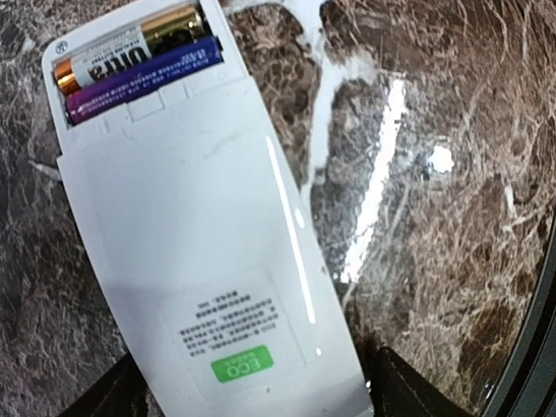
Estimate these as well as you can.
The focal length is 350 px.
how far from the dark bluish battery are the gripper tips right now
[A] 19 cm
[B] 9 cm
B
